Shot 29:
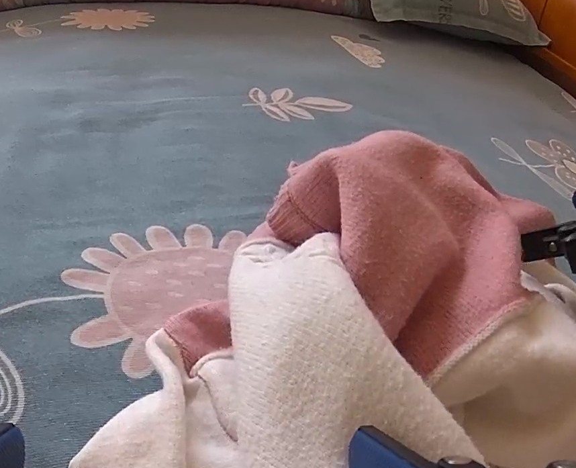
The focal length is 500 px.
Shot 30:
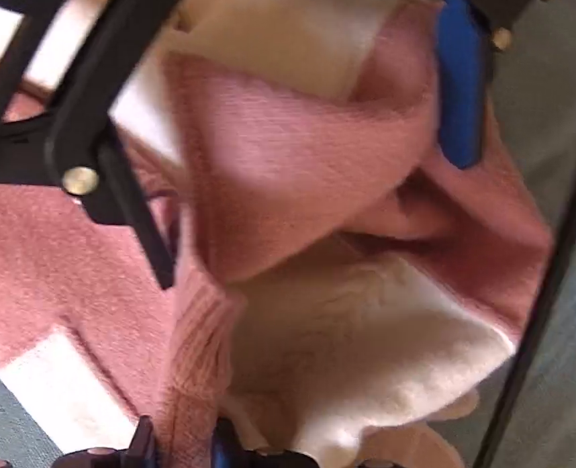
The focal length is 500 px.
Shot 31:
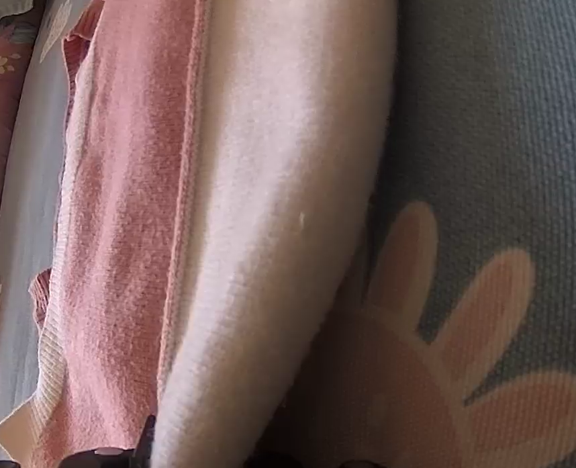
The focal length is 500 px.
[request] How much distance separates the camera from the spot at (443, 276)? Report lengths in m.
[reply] Roughly 0.089 m.
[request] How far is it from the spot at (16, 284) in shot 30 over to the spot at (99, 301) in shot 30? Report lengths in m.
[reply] Looks like 0.034 m.
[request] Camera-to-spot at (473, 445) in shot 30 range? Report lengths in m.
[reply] I'd say 0.176 m.
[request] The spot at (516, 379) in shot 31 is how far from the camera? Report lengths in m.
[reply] 0.076 m or so.
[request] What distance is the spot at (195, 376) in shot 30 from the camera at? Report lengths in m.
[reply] I'd estimate 0.121 m.
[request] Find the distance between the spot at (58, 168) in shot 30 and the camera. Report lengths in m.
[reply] Estimated at 0.098 m.
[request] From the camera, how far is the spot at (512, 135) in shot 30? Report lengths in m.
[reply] Depth: 0.204 m.
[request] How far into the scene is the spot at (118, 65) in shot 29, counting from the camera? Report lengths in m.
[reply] The depth is 0.559 m.
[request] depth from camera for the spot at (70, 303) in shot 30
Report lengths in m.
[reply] Looks like 0.158 m.
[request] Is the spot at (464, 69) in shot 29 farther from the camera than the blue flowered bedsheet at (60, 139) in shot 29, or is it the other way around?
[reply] The spot at (464, 69) in shot 29 is the more distant one.
